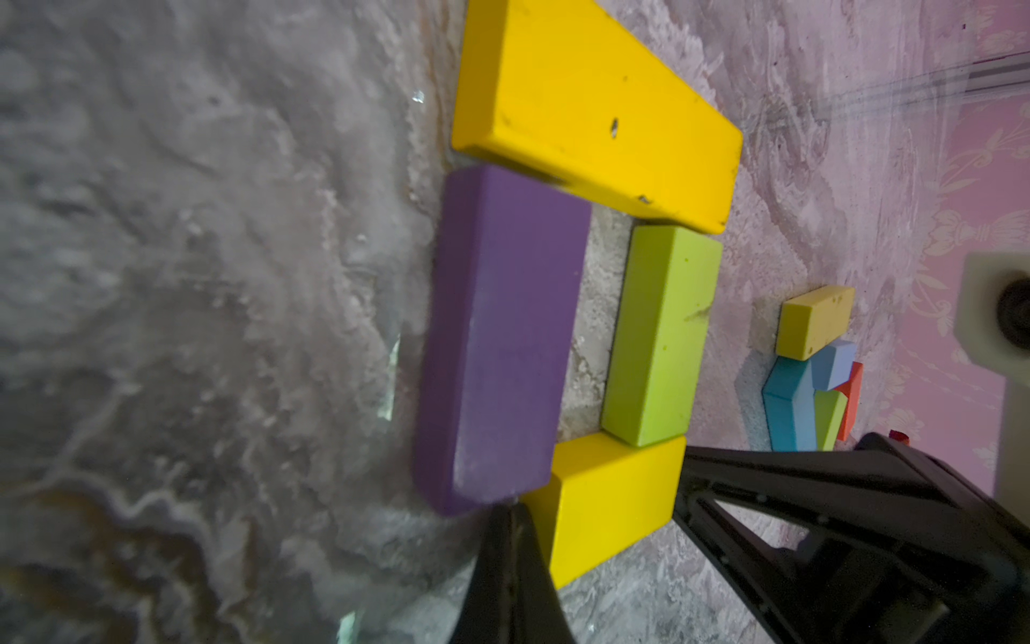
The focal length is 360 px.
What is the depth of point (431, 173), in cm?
7.0
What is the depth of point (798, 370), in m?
0.202
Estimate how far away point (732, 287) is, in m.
0.160
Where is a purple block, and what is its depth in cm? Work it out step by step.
Location: (513, 226)
Opposite edges: (471, 508), (521, 176)
Span in pixels = √((521 - 471)² + (508 - 176)²) = 336 px
Physical span ≈ 6.0 cm
Distance from the camera = focal length · physical span / span in pixels = 360 · 6.0 / 336 = 6.4 cm
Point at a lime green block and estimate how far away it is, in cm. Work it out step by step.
Location: (674, 258)
Opposite edges: (640, 446), (680, 227)
Span in pixels = √((680 - 640)² + (446 - 227)²) = 223 px
Physical span ≈ 5.9 cm
Distance from the camera = focal length · physical span / span in pixels = 360 · 5.9 / 223 = 9.5 cm
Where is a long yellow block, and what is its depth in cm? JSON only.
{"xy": [817, 314], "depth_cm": 19.7}
